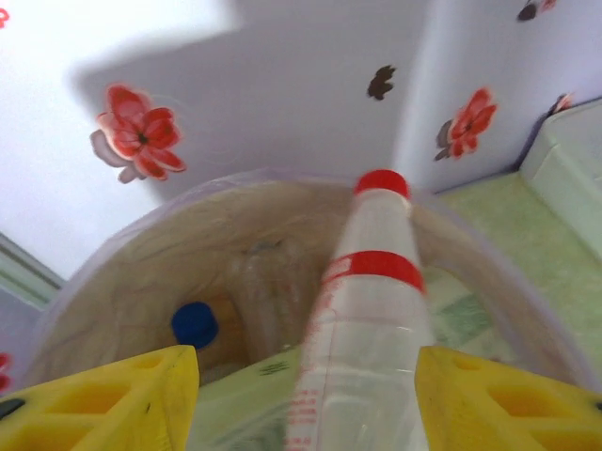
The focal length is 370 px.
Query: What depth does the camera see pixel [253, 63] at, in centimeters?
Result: 35.1 cm
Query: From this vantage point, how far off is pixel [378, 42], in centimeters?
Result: 37.4 cm
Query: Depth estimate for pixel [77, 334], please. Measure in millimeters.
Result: 209 mm
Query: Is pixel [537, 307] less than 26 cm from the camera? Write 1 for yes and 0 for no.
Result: 1
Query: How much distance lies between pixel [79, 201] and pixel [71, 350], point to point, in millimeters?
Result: 248 mm
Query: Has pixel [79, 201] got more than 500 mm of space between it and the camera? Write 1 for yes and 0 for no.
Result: 0
